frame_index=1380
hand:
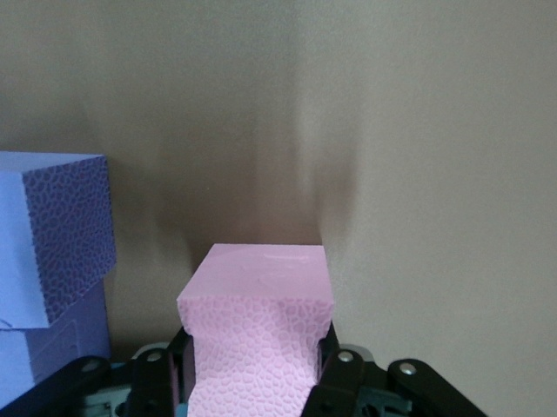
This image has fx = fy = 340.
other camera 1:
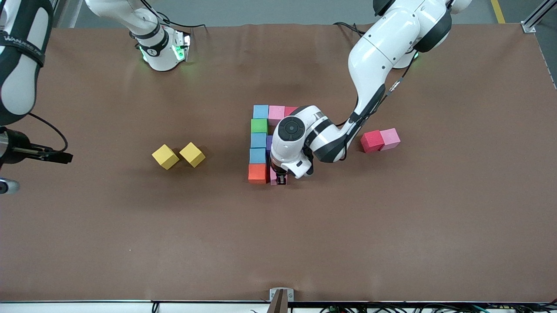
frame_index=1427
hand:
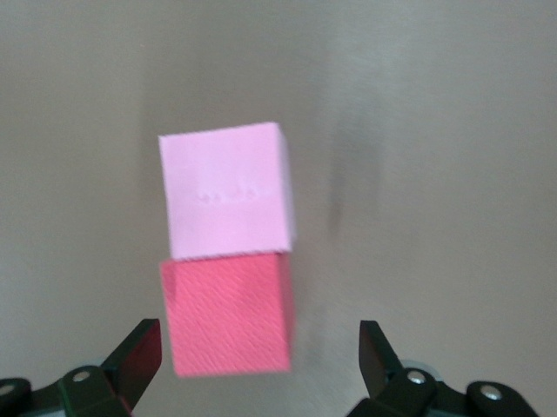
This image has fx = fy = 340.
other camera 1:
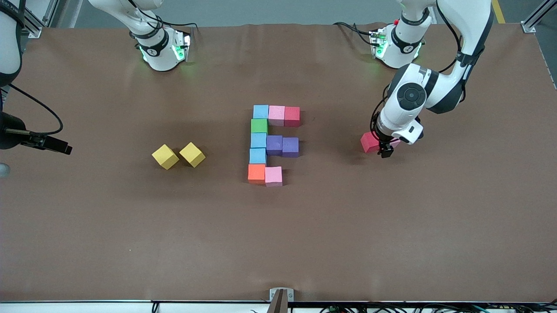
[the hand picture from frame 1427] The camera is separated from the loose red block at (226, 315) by 168mm.
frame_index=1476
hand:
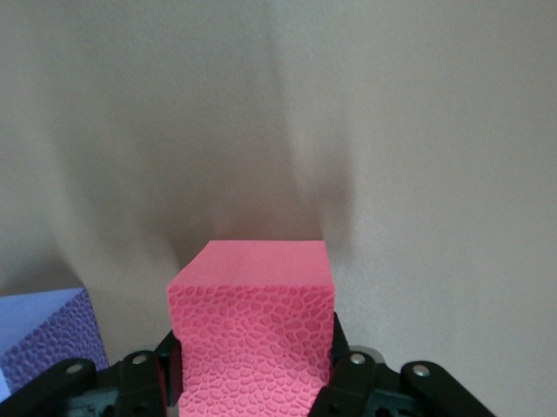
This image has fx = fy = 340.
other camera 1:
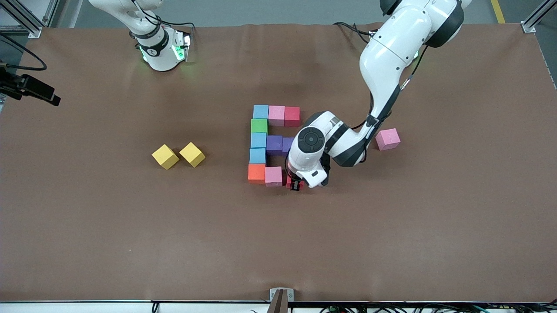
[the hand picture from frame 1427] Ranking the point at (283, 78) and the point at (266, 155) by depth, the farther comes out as the point at (283, 78).
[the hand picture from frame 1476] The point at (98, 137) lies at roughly 163mm from the camera.
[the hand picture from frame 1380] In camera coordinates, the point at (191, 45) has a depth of 156mm.
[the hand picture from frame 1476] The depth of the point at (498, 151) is 166mm.
